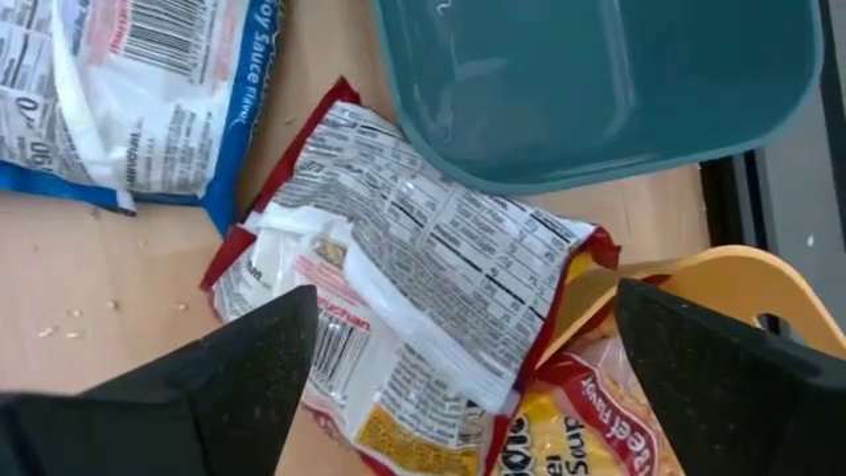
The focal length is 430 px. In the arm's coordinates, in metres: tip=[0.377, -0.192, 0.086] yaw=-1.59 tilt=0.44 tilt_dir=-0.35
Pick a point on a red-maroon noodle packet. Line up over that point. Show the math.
Red-maroon noodle packet: pixel (438, 251)
Where the gripper would land: (440, 301)
Error right in the image ≈ 0.000 m
Error up in the image ≈ 0.016 m
Image right, in the arm's axes = (cos(yaw), sin(yaw)) = (cos(-1.59), sin(-1.59)) = (-0.019, -1.000)
Image up, in the arm's axes = (-sin(yaw), cos(yaw)) = (1.000, -0.019)
Move = error right * image right + error up * image up = 0.000 * (-0.019, -1.000) + 0.016 * (1.000, -0.019) = (0.016, 0.000) m
Target = tip + move = (0.377, -0.192) + (0.016, 0.000) = (0.393, -0.192) m
Distance to move = sqrt(0.016^2 + 0.000^2) = 0.016 m
Lined up already (within 0.02 m)? 0.016 < 0.02, so yes
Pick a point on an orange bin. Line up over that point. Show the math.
Orange bin: pixel (754, 286)
Where the gripper would land: (440, 301)
Error right in the image ≈ 0.122 m
Error up in the image ≈ 0.004 m
Image right, in the arm's axes = (cos(yaw), sin(yaw)) = (cos(-1.59), sin(-1.59)) = (-0.019, -1.000)
Image up, in the arm's axes = (-sin(yaw), cos(yaw)) = (1.000, -0.019)
Move = error right * image right + error up * image up = 0.122 * (-0.019, -1.000) + 0.004 * (1.000, -0.019) = (0.002, -0.122) m
Target = tip + move = (0.377, -0.192) + (0.002, -0.122) = (0.379, -0.314) m
Distance to move = sqrt(0.002^2 + (-0.122)^2) = 0.122 m
Lined up already (within 0.02 m)? 0.122 >= 0.02, so no
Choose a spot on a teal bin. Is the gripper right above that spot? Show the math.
Teal bin: pixel (595, 79)
Where the gripper would land: (440, 301)
Error right in the image ≈ 0.092 m
Error up in the image ≈ 0.106 m
Image right, in the arm's axes = (cos(yaw), sin(yaw)) = (cos(-1.59), sin(-1.59)) = (-0.019, -1.000)
Image up, in the arm's axes = (-sin(yaw), cos(yaw)) = (1.000, -0.019)
Move = error right * image right + error up * image up = 0.092 * (-0.019, -1.000) + 0.106 * (1.000, -0.019) = (0.104, -0.094) m
Target = tip + move = (0.377, -0.192) + (0.104, -0.094) = (0.481, -0.286) m
Distance to move = sqrt(0.104^2 + (-0.094)^2) = 0.140 m
Lined up (within 0.02 m)? 0.140 >= 0.02, so no
